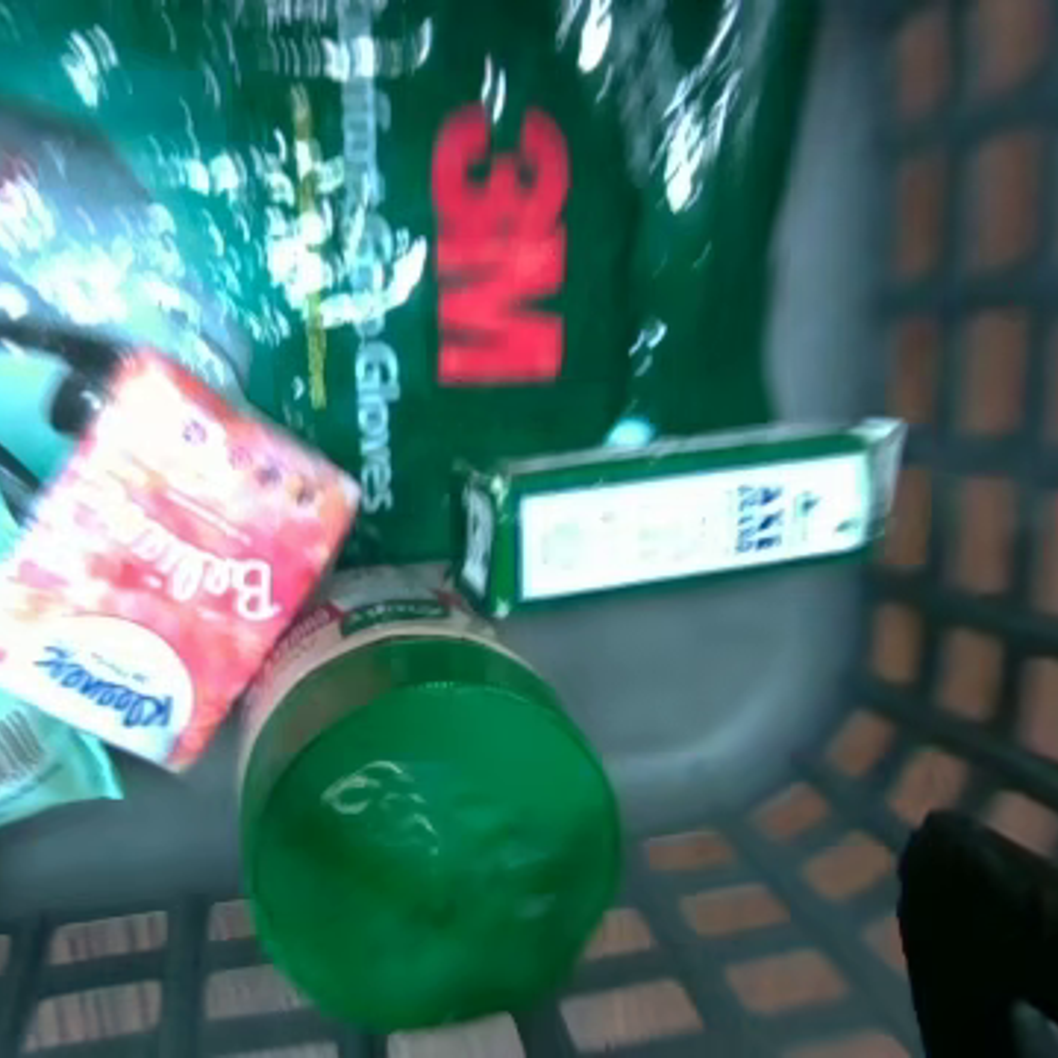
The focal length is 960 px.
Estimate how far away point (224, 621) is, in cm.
19.8
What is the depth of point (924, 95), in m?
0.20
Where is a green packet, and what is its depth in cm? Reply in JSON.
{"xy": [586, 524], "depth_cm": 20.4}
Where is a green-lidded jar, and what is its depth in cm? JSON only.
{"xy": [477, 936], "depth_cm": 14.2}
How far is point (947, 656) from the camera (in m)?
0.21
